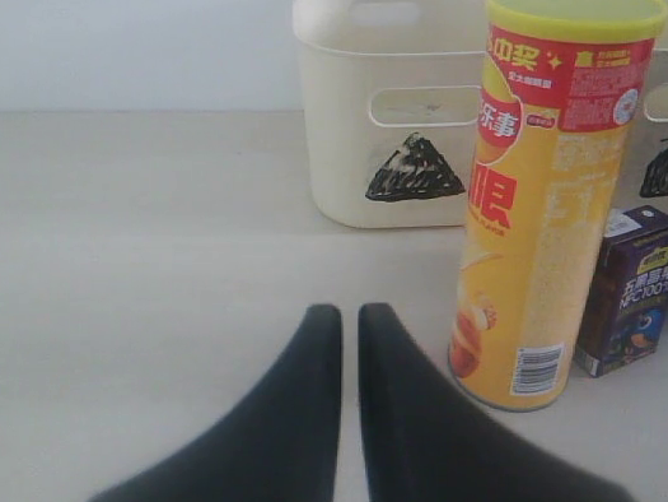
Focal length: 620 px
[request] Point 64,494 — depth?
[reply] 30.8 centimeters.
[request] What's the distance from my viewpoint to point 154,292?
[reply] 42.9 centimeters.
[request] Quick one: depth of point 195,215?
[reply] 50.6 centimeters.
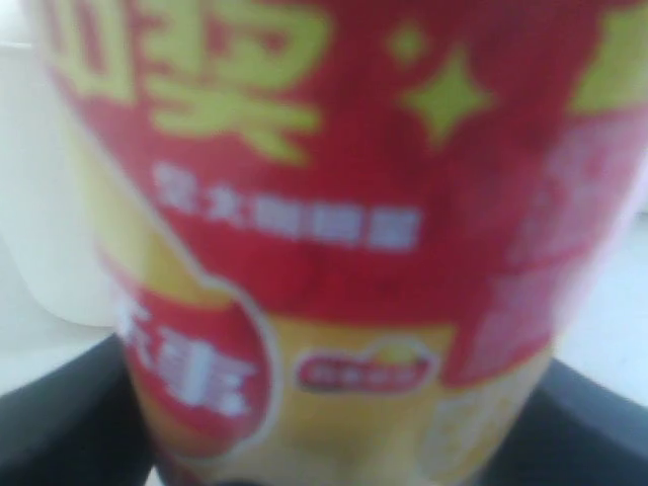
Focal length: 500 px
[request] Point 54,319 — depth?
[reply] 25.3 centimeters.
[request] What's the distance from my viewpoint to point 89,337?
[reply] 24.6 centimeters.
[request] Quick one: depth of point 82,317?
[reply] 23.7 centimeters.
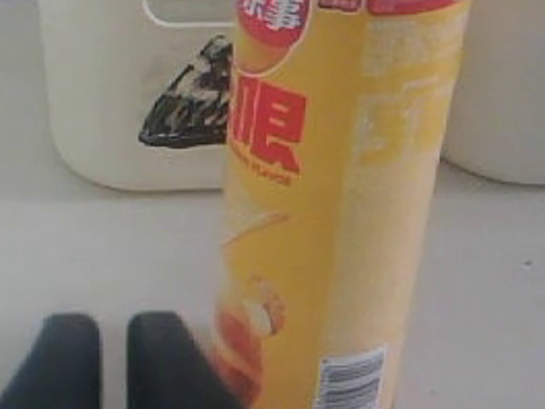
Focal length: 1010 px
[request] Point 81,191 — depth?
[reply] 47.9 centimeters.
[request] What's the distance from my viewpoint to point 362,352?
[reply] 32.9 centimeters.
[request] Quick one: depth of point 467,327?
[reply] 42.4 centimeters.
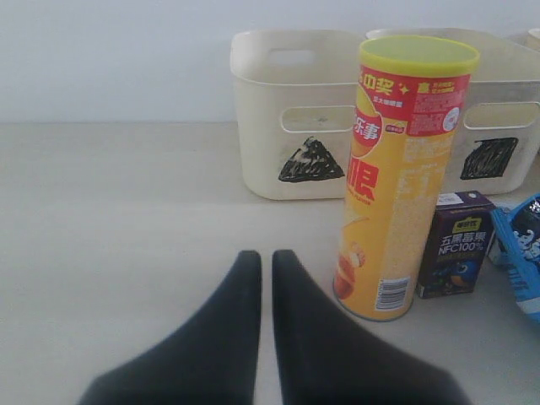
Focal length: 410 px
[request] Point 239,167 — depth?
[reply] 55.7 centimeters.
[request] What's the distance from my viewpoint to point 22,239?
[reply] 42.5 centimeters.
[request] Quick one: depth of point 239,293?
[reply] 8.9 centimeters.
